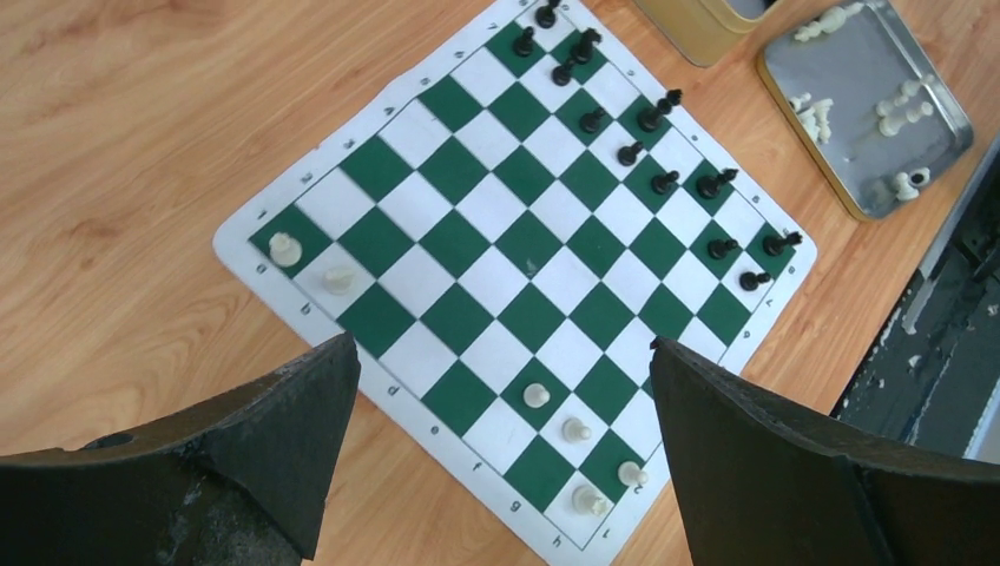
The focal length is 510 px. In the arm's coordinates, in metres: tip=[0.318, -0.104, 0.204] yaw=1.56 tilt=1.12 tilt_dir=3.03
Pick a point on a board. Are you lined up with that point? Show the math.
Board: at (515, 258)
Spot straight below the gripper: (444, 376)
Offset right in the image ≈ 0.047 m
Offset up in the image ≈ 0.084 m
Image right, in the arm's axes = (cos(yaw), sin(yaw)) = (cos(1.56), sin(1.56)) = (0.011, 1.000)
Image up, in the arm's axes = (-sin(yaw), cos(yaw)) = (-1.000, 0.011)
Move = offset right × image right + offset up × image up = 0.047 × (0.011, 1.000) + 0.084 × (-1.000, 0.011) = (-0.083, 0.048) m
Target = tip + move = (0.318, -0.104) + (-0.083, 0.048) = (0.235, -0.056) m
Length of the move = √((-0.083)² + 0.048²) = 0.096 m
Lined up (within 0.02 m)? 0.096 ≥ 0.02, so no
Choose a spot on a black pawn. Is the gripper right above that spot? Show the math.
Black pawn: at (719, 247)
Spot straight below the gripper: (444, 376)
Offset right in the image ≈ 0.211 m
Offset up in the image ≈ 0.104 m
Image right, in the arm's axes = (cos(yaw), sin(yaw)) = (cos(1.56), sin(1.56)) = (0.011, 1.000)
Image up, in the arm's axes = (-sin(yaw), cos(yaw)) = (-1.000, 0.011)
Move = offset right × image right + offset up × image up = 0.211 × (0.011, 1.000) + 0.104 × (-1.000, 0.011) = (-0.102, 0.212) m
Target = tip + move = (0.318, -0.104) + (-0.102, 0.212) = (0.216, 0.108) m
Length of the move = √((-0.102)² + 0.212²) = 0.235 m
Lined up (within 0.02 m)? 0.235 ≥ 0.02, so no
